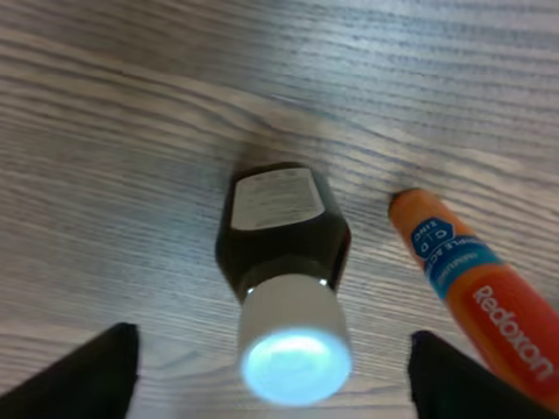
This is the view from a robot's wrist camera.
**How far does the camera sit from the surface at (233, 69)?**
16.7 centimeters

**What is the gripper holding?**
Nothing

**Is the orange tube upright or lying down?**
Lying down

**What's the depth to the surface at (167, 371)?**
24.3 centimeters

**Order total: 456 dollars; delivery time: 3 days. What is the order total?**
The order total is 456 dollars.

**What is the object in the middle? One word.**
Bottle

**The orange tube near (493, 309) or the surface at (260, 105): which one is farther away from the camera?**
The surface at (260, 105)

